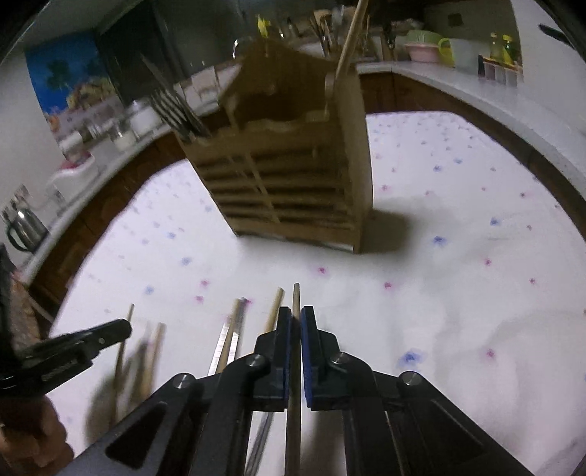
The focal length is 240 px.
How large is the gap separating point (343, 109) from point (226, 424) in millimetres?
149

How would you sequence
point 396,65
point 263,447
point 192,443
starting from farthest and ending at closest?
point 396,65 → point 263,447 → point 192,443

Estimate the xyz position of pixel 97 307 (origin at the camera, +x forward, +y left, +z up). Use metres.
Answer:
(0.240, 0.279, -0.093)

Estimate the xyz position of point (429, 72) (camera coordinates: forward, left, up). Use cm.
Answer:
(60.3, -49.9, 62.3)

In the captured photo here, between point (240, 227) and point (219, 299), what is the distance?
80 millimetres

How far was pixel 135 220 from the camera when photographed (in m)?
0.390

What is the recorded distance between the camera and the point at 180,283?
22.7 centimetres

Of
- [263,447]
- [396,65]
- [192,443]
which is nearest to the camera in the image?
[192,443]

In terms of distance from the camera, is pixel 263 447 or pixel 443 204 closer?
pixel 263 447

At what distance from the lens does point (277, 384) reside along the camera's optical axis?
0.063 metres

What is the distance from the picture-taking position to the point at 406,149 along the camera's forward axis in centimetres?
29.6

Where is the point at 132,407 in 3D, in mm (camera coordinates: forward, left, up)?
(131, 143, -147)

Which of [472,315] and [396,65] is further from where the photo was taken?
[396,65]

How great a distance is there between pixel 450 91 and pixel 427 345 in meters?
0.623

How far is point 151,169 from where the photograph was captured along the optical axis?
1.216 m

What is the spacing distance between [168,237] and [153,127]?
162.6 cm

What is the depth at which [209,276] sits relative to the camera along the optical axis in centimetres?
22.2

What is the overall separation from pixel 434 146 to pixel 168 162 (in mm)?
1498

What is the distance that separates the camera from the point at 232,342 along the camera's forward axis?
0.537ft

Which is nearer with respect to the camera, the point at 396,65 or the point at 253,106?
the point at 253,106

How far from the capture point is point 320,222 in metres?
0.188

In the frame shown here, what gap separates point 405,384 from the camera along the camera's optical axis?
55 mm

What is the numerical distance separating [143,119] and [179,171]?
1350 mm
